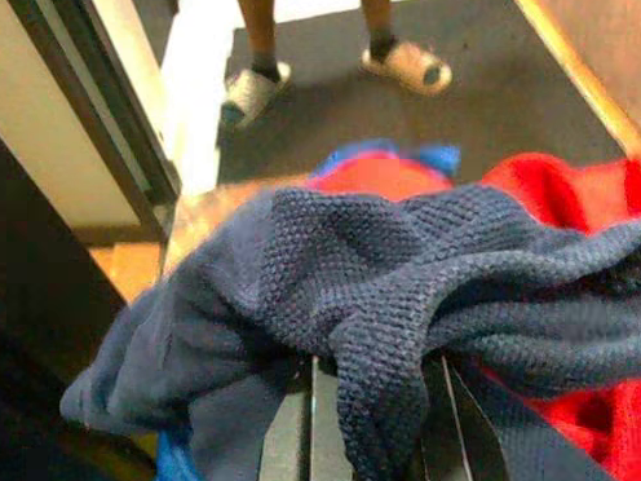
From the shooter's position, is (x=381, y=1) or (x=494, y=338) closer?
(x=494, y=338)

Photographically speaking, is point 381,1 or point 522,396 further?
point 381,1

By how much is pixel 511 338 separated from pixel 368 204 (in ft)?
0.102

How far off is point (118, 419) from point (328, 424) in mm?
111

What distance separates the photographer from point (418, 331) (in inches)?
2.81

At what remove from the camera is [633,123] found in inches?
40.54

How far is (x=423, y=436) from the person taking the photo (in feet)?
0.235

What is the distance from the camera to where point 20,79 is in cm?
79.9

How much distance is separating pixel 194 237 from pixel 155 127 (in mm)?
229

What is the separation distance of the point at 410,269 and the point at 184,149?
3.753 ft

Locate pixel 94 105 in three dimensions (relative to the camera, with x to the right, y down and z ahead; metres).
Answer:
(-0.387, -0.231, 0.902)

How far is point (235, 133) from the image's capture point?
1.212m

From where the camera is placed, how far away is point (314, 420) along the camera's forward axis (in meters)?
0.073

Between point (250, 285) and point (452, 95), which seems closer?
point (250, 285)

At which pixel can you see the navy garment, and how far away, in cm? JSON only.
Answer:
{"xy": [425, 277], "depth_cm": 7.9}

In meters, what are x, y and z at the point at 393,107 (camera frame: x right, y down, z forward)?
(0.164, -0.298, 1.217)

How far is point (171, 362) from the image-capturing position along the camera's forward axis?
0.119 metres

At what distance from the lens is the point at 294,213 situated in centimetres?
8.8
